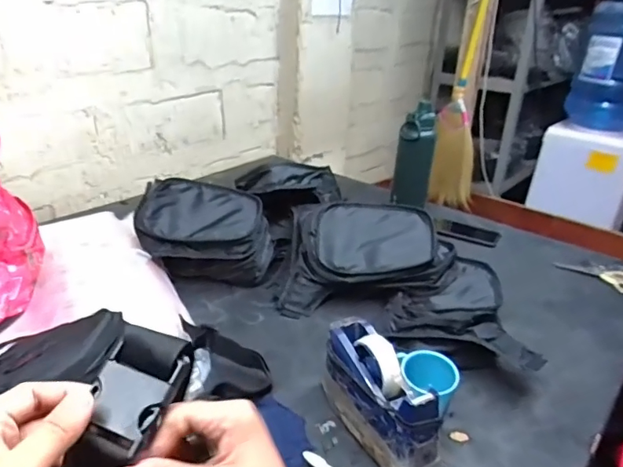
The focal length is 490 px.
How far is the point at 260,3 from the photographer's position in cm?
154.2

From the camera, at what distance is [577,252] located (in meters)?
1.104

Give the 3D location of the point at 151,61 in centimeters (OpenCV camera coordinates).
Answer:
(-43.4, -46.2, 133.3)

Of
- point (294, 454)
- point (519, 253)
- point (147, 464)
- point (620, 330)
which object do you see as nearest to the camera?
point (147, 464)

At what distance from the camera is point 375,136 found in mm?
2240

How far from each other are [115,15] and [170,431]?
48.11 inches

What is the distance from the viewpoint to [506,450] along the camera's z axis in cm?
63.6

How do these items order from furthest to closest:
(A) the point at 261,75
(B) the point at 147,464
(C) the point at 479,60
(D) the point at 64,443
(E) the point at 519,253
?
(C) the point at 479,60
(A) the point at 261,75
(E) the point at 519,253
(B) the point at 147,464
(D) the point at 64,443

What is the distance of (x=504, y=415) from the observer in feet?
2.297

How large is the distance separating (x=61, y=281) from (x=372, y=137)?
1.637 m

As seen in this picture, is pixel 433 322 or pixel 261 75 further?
pixel 261 75

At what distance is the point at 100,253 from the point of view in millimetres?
911

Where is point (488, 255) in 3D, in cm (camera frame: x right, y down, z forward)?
(41.4, 5.4, 116.7)

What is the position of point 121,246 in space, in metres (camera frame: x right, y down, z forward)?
(-0.365, 0.027, 0.923)

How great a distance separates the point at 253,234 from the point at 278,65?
36.47 inches

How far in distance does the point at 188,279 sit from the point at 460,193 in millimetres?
1249

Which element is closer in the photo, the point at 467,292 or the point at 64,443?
the point at 64,443

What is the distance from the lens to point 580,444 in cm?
65.1

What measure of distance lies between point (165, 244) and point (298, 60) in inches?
37.09

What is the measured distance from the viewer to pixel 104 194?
4.409 ft

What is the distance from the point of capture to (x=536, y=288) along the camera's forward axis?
3.552ft

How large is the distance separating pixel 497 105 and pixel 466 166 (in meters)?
0.614

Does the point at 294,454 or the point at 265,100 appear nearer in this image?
the point at 294,454
